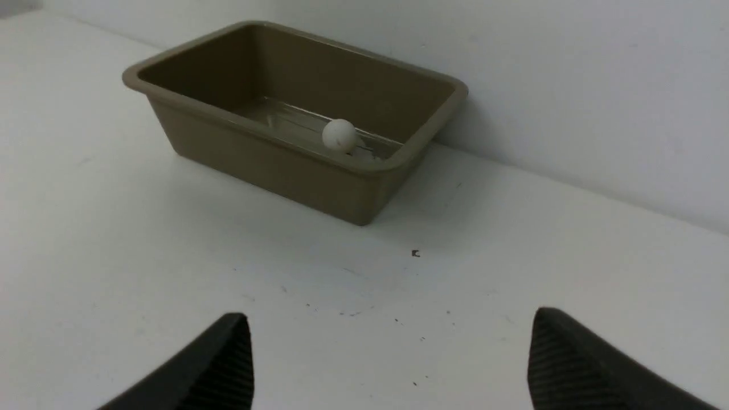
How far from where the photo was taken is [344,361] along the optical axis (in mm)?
388

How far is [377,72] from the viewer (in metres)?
0.617

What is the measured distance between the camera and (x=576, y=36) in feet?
1.762

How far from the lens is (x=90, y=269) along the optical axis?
1.428ft

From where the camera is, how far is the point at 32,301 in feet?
1.325

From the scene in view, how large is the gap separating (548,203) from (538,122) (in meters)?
0.097

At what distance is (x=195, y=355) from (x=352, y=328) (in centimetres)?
32.8

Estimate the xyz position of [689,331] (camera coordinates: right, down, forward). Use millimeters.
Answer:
(272, 102, 449)

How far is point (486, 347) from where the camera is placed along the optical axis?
413 millimetres

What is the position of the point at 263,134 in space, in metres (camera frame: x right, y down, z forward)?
(-0.100, -0.071, 0.461)

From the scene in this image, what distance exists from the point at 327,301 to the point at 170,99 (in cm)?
24.5

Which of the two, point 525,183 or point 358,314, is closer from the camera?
point 358,314

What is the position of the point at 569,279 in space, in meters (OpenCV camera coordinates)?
(0.182, 0.061, 0.488)

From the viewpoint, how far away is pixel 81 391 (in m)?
0.350

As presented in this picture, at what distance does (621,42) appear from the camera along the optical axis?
523 mm

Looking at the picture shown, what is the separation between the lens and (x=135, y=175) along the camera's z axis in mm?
542

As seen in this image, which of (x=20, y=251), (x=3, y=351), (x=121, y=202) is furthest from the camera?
(x=121, y=202)

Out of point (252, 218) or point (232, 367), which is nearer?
point (232, 367)

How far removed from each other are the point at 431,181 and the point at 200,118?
25.9cm

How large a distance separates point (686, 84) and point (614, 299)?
23.2 cm

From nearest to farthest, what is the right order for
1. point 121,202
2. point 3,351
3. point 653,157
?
point 3,351, point 121,202, point 653,157

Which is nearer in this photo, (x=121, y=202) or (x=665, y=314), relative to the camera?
(x=665, y=314)

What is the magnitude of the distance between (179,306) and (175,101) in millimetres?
198
